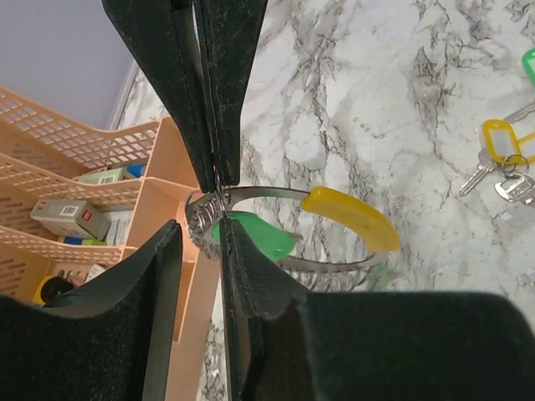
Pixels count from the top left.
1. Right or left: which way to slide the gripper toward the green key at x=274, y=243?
right
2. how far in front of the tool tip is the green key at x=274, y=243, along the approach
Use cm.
0.8
